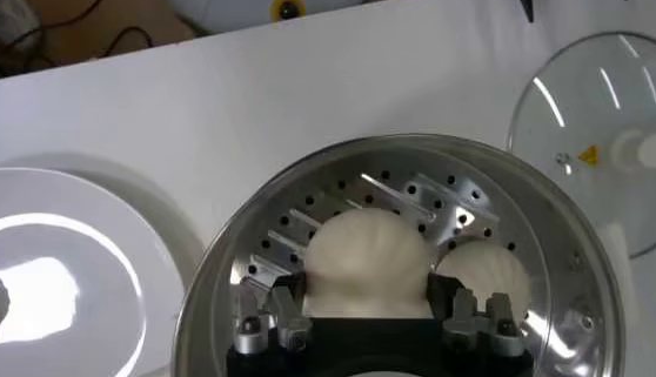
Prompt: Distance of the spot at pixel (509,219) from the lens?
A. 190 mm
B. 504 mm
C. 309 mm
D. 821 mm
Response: C

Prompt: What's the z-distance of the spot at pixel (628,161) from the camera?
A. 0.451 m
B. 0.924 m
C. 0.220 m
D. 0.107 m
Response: A

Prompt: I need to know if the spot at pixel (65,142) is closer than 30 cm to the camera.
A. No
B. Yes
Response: A

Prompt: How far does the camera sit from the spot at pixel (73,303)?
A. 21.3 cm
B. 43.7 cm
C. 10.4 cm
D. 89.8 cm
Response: B

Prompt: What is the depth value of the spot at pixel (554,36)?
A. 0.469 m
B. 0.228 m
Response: A

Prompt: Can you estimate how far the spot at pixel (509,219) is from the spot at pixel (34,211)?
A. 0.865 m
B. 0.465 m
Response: B

